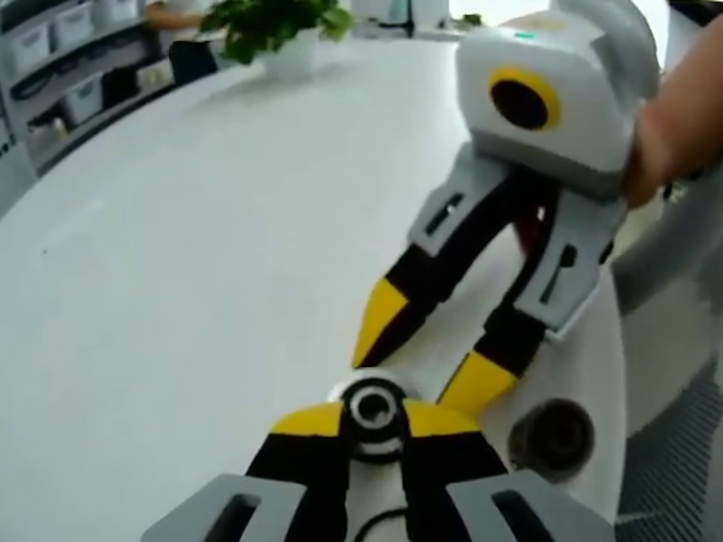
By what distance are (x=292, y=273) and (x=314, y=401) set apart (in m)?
0.09

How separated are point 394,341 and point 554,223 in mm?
94

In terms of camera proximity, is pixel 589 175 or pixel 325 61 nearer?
pixel 589 175

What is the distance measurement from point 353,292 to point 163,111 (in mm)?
789

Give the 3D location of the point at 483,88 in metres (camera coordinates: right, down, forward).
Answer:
(0.043, -0.065, 0.090)

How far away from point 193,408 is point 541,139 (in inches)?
8.11

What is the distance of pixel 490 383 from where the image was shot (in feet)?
0.35

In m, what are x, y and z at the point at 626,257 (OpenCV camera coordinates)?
(0.216, -0.009, 0.186)

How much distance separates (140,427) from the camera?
0.13m

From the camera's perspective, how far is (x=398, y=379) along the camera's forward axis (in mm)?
135

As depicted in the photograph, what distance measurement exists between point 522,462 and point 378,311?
3.91 inches

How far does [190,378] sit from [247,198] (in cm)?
17.6

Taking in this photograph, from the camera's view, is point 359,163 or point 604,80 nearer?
point 604,80

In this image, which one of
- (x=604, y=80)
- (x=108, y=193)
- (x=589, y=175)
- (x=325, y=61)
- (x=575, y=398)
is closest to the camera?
(x=604, y=80)

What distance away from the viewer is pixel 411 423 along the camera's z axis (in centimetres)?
8.9

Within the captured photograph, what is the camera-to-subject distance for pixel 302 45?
0.57m

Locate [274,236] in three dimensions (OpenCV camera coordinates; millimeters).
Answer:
(-67, -26, 231)

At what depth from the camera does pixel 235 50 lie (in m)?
0.53

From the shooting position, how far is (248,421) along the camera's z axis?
137mm

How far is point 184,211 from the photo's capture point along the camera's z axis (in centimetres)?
26.6

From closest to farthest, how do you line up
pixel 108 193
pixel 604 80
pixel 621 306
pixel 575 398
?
pixel 604 80, pixel 575 398, pixel 621 306, pixel 108 193

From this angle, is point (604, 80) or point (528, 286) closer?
point (604, 80)

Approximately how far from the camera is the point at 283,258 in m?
0.21
